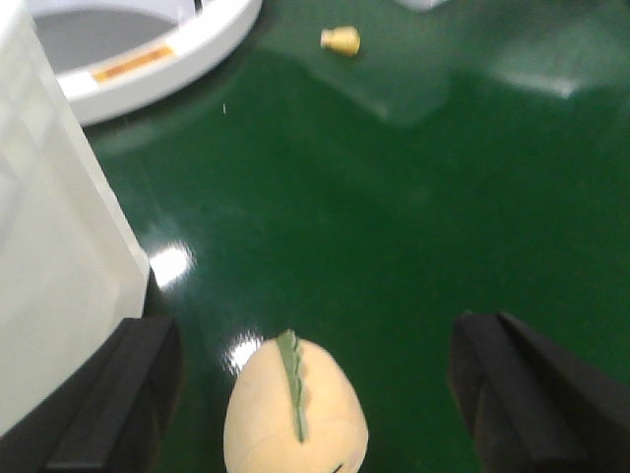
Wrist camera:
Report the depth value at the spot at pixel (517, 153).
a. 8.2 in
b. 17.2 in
b.

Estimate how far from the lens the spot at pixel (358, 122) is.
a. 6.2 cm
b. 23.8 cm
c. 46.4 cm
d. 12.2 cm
c.

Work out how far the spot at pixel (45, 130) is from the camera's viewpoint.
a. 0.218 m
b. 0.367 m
a.

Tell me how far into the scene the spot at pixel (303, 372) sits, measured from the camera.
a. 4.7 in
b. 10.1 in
b.

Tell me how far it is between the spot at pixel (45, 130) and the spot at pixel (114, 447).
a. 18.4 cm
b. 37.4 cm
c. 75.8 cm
a.

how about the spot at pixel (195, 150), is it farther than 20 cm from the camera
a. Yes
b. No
a.

